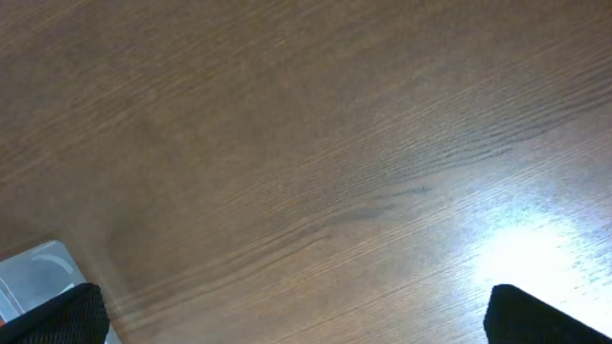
**Can you tell me whether pixel <24, 338> or pixel <163, 96> is closer to the camera?**
Pixel <24, 338>

**Depth reading at pixel <366, 75>? Answer in centimeters.**
Around 33.1cm

**Pixel <137, 276> — depth? Answer in centimeters.**
Around 36.4cm

**Depth to pixel <591, 297>, please. Answer in centimeters.**
Around 36.8cm

**how far apart pixel <137, 276> and pixel <366, 75>
Answer in centimeters.**
Around 27.5cm

**what's the real distance pixel <591, 297> to pixel <163, 96>
Answer in centimeters.**
Around 42.2cm

**So how far is pixel <367, 276> from pixel <37, 12>? Answer in centimeters.**
Around 36.6cm

